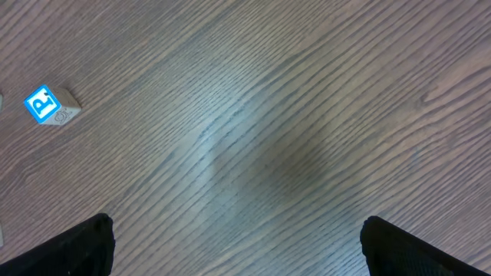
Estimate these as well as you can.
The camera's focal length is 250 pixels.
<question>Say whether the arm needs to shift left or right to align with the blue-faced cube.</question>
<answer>Left.</answer>
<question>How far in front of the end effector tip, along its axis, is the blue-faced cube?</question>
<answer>6.5 in.</answer>
